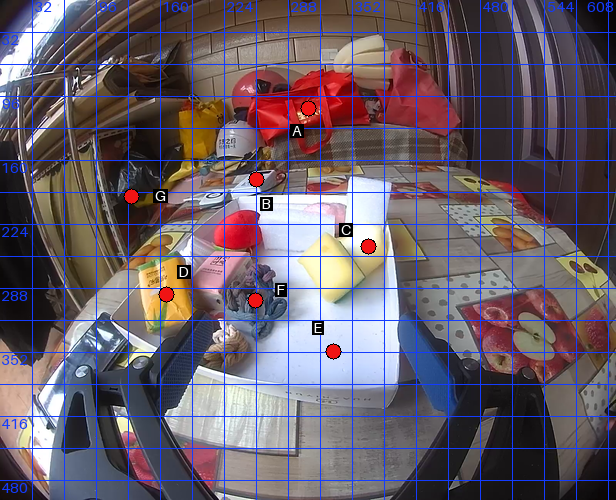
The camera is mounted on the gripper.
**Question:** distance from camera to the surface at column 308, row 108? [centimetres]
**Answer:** 68.3

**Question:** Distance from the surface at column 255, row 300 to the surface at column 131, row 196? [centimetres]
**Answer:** 98.2

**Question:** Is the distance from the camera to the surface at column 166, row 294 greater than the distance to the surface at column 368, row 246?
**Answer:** nope

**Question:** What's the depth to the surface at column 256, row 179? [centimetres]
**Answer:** 50.9

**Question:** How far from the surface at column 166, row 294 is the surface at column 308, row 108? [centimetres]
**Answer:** 72.7

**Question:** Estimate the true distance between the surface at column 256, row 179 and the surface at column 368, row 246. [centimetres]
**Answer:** 35.6

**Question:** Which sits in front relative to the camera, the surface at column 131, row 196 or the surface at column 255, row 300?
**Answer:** surface at column 255, row 300

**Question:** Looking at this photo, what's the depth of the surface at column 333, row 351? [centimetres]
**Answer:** 17.9

